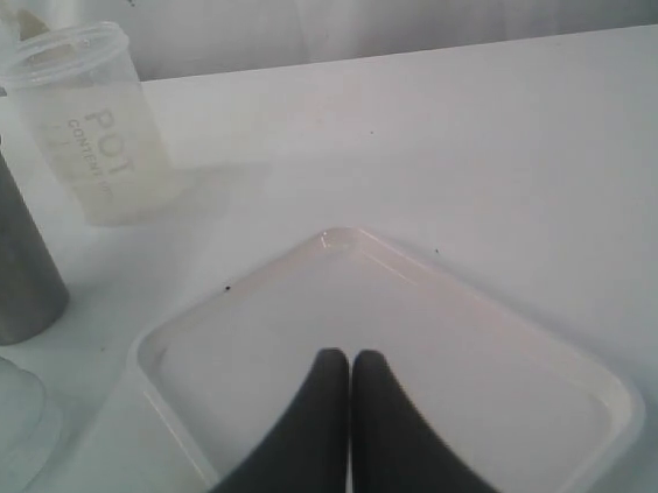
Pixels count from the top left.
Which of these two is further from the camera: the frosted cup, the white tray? frosted cup
